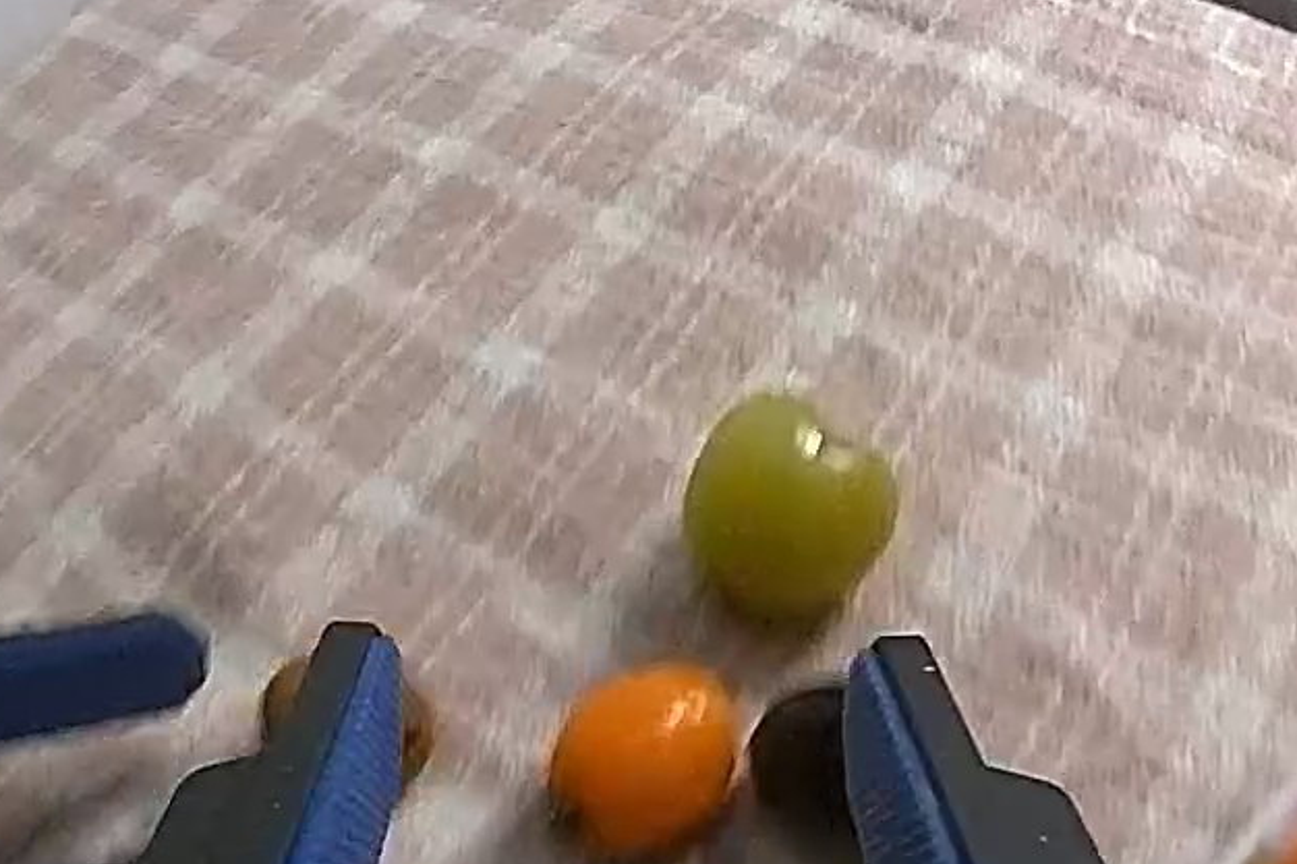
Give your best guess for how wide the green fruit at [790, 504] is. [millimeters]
31 millimeters.
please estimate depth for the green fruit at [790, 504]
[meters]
0.188 meters.
